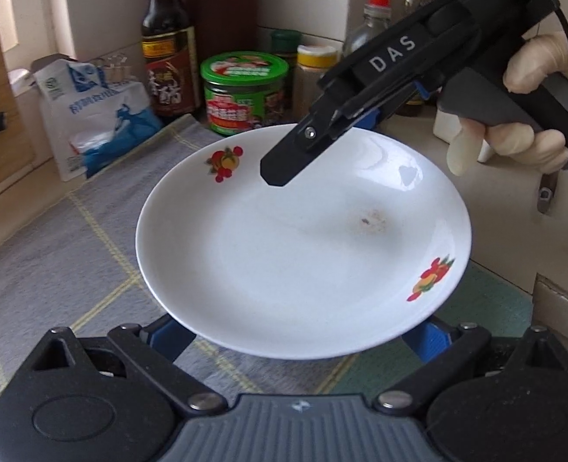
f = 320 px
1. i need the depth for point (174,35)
It's about 305 millimeters away.
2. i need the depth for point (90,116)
It's about 298 millimeters away.
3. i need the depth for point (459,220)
It's about 144 millimeters away.
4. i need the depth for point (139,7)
It's about 341 millimeters away.
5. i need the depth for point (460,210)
It's about 147 millimeters away.
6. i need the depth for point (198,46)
It's about 352 millimeters away.
